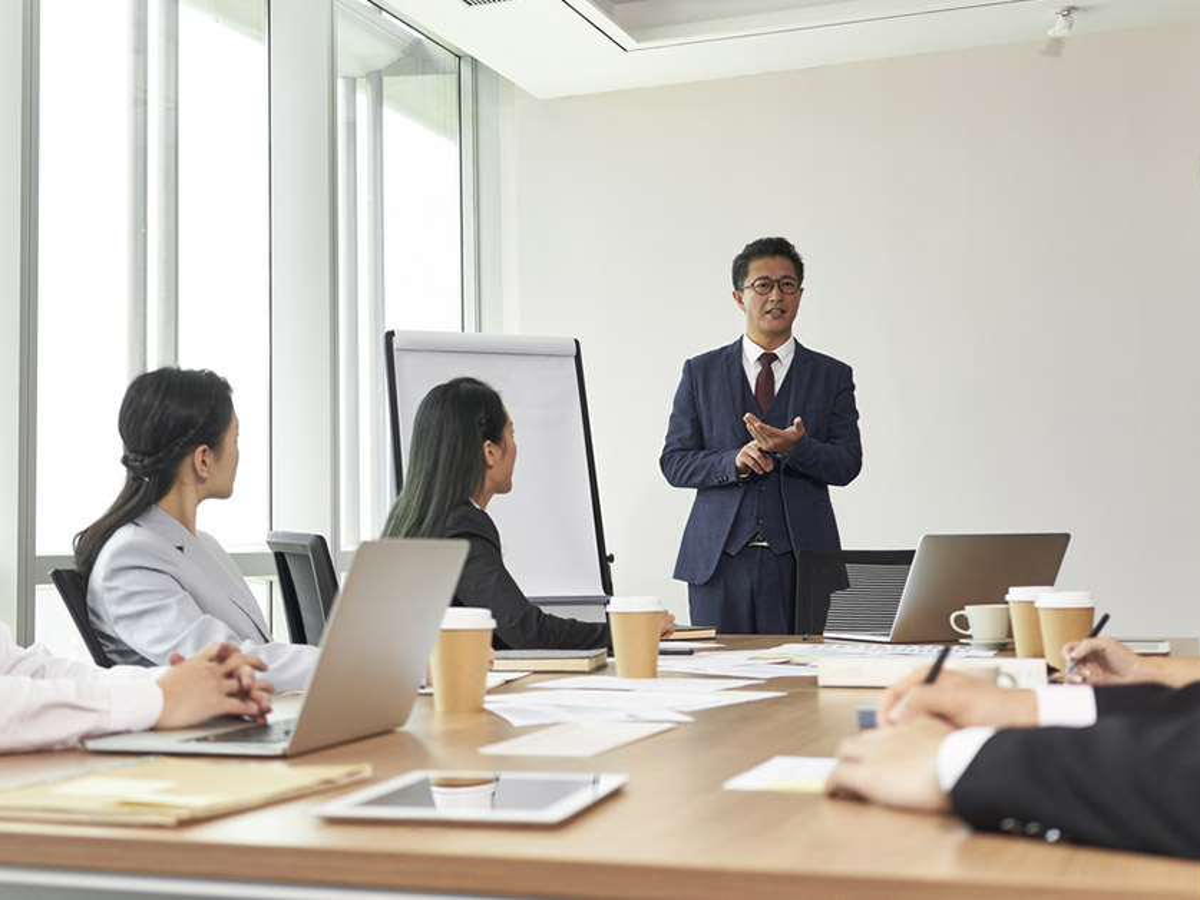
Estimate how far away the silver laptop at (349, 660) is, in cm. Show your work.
Edges: (158, 753), (458, 540)
Physical span ≈ 37.7 cm
Span in pixels = √((458 − 158)² + (753 − 540)²) = 368 px
Focal length ≈ 1410 px
Depth = focal length × physical span / span in pixels = 1410 × 37.7 / 368 = 144.4 cm
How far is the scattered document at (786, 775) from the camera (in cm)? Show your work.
Edges: (723, 783), (826, 786)
Physical span ≈ 8.5 cm
Span in pixels = √((826 − 723)² + (786 − 783)²) = 103 px
Depth = focal length × physical span / span in pixels = 1410 × 8.5 / 103 = 116.4 cm
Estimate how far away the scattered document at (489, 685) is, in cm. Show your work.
Edges: (420, 695), (531, 672)
Physical span ≈ 17.0 cm
Span in pixels = √((531 − 420)² + (695 − 672)²) = 113 px
Depth = focal length × physical span / span in pixels = 1410 × 17.0 / 113 = 212.1 cm
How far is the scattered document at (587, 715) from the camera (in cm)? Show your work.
Edges: (496, 715), (687, 715)
Physical span ≈ 22.1 cm
Span in pixels = 687 − 496 = 191 px
Depth = focal length × physical span / span in pixels = 1410 × 22.1 / 191 = 163.1 cm
